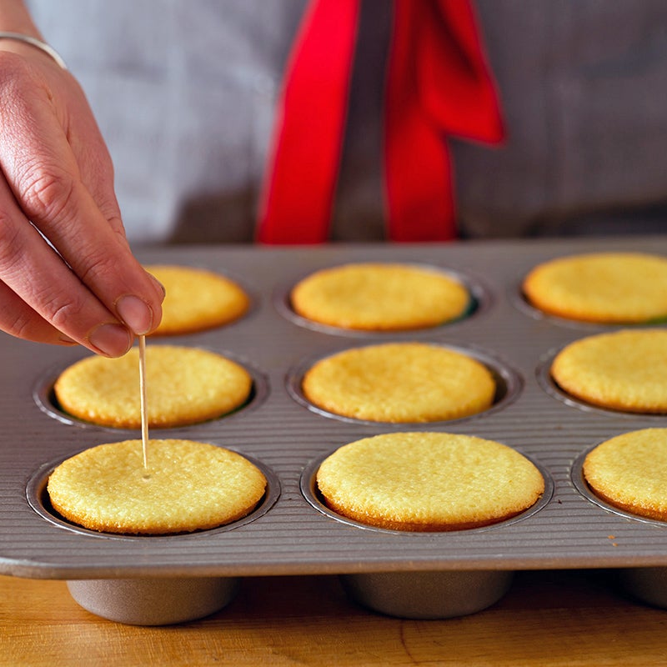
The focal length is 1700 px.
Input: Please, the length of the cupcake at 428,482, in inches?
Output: 3.0 in.
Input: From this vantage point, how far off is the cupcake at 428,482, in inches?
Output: Estimated at 22.1 in.
